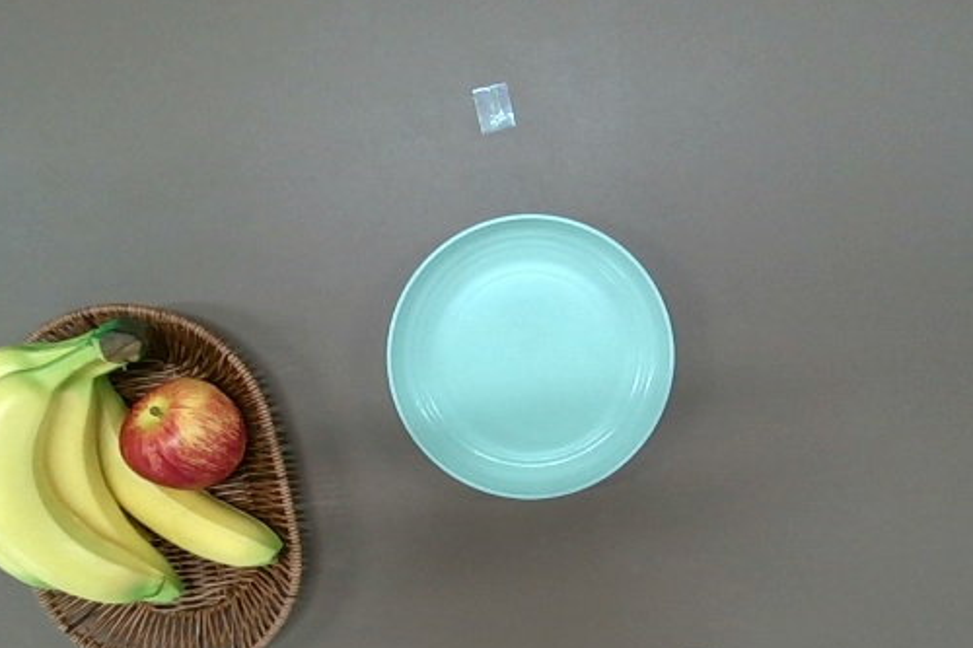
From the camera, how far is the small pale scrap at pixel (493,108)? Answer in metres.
Roughly 0.51 metres.
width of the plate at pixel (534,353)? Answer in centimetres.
20 centimetres or so.
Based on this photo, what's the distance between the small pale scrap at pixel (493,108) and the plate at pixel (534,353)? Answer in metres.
Roughly 0.17 metres in a straight line.
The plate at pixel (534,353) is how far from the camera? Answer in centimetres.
About 53 centimetres from the camera.
